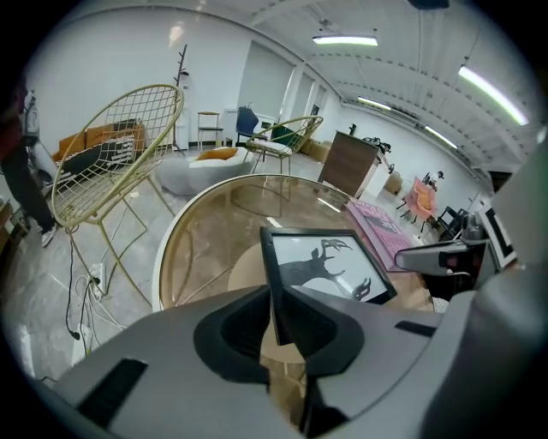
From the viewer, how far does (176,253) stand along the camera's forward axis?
0.162 metres

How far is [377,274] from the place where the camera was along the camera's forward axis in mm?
180

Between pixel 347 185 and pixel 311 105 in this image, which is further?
pixel 311 105

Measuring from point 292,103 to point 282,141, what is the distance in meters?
1.321

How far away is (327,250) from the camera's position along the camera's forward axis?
18.5cm

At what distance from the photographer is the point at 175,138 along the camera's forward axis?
1718 mm

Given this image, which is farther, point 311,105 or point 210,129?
point 311,105

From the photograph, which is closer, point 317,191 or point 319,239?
point 319,239

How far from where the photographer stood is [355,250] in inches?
7.42

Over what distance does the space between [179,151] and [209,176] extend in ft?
6.323

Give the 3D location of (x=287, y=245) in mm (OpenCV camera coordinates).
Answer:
(17, 36, 183)

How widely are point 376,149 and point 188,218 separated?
4.793 ft

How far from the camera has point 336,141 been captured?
1160 millimetres

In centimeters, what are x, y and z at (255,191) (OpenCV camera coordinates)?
(-6.0, -8.6, 37.9)

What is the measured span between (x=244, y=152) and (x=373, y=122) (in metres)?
5.429

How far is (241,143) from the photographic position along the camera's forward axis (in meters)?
2.649

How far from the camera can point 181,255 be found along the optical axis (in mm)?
171

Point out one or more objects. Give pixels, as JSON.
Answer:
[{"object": "round glass table", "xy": [202, 231]}]
